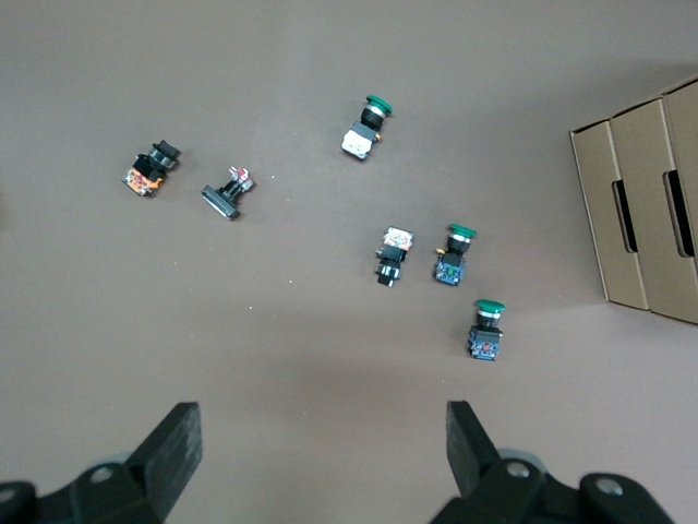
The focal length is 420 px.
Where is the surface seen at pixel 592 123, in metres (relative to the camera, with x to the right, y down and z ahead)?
(0.298, -0.173, 0.518)

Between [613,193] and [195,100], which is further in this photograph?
[195,100]

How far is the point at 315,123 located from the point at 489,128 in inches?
9.24

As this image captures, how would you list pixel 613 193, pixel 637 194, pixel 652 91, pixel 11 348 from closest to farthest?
1. pixel 637 194
2. pixel 613 193
3. pixel 652 91
4. pixel 11 348

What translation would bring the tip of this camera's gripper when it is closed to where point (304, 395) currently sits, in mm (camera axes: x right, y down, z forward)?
(-56, 128, 437)

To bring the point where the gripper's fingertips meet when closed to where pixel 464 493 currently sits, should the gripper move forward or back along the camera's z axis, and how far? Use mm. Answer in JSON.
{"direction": "back", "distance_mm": 34}

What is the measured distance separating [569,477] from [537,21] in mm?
639

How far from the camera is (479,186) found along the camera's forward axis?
1.887 feet

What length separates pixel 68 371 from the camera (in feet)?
1.975

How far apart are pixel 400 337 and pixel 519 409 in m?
0.201

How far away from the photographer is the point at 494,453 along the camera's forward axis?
115 millimetres

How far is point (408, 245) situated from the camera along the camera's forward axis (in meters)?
0.561

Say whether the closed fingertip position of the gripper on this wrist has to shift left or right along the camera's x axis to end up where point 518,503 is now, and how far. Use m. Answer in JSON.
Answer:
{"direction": "right", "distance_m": 0.048}

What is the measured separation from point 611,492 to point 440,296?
1.635 feet

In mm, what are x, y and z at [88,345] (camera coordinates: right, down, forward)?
(-376, 117, 599)

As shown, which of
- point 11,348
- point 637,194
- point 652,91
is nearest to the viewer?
point 637,194

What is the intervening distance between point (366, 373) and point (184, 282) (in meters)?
0.286

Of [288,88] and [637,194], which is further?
[288,88]

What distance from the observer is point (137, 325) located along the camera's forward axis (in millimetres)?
595

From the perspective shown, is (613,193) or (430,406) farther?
(430,406)

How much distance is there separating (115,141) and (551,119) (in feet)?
1.955

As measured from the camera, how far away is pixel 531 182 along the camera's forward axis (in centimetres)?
57.4

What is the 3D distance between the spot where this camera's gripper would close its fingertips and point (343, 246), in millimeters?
428

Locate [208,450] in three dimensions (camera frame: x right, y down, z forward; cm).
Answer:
(-20.8, 27.1, 61.0)

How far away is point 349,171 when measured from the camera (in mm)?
575

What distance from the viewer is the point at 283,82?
56.7 centimetres

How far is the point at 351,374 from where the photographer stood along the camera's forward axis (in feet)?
1.961
